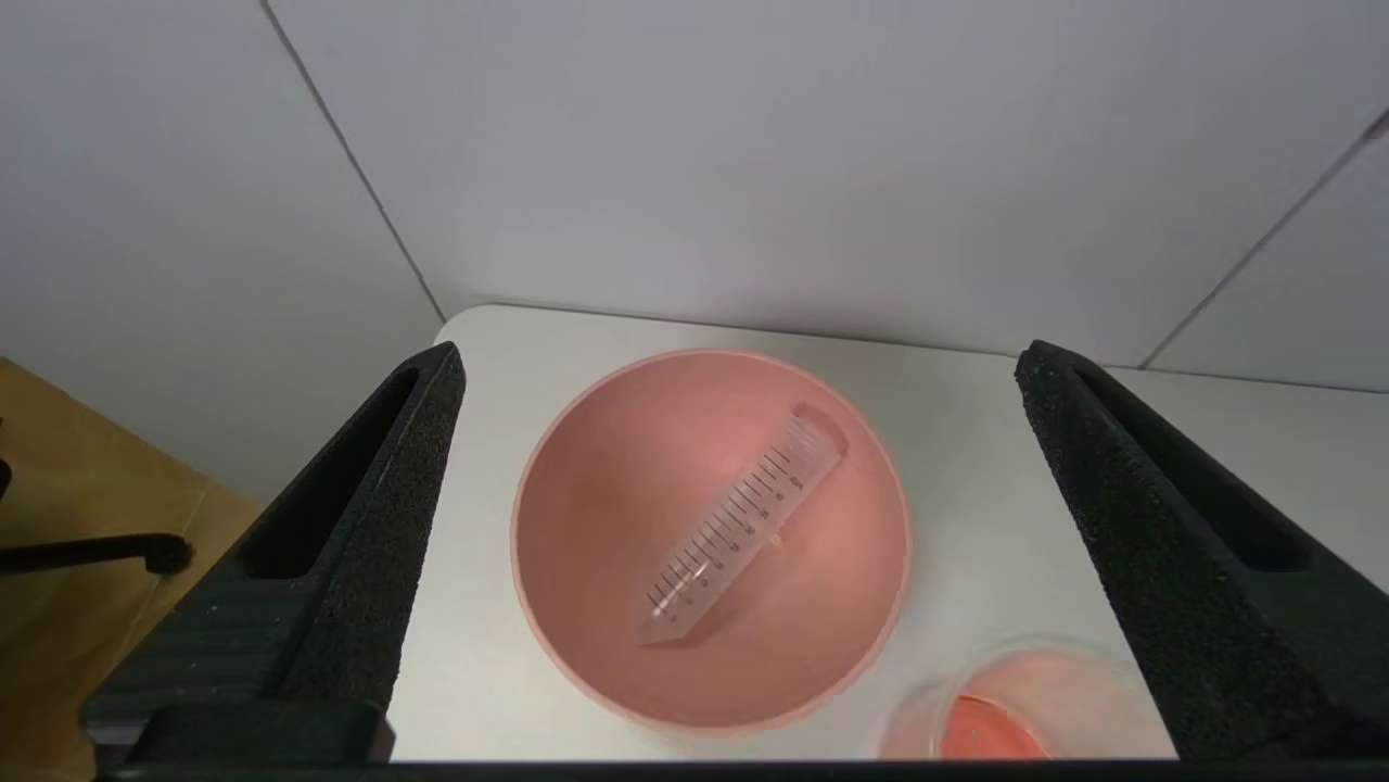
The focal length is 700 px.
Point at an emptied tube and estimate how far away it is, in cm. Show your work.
Pixel: (744, 528)
Opposite edges: (637, 640), (829, 422)
Span in pixels = √((829 − 637)² + (640 − 422)²) = 290 px
Actual span ≈ 12.1 cm
Depth = focal length × actual span ÷ span in pixels = 700 × 12.1 ÷ 290 = 29.2 cm
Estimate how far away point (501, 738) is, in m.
0.302
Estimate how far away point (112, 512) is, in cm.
118.9
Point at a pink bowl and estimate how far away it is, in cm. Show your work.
Pixel: (586, 608)
Opposite edges: (513, 539), (908, 539)
Span in pixels = 908 − 513 = 395 px
Actual span ≈ 14.8 cm
Depth = focal length × actual span ÷ span in pixels = 700 × 14.8 ÷ 395 = 26.2 cm
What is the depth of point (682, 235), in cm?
33.7
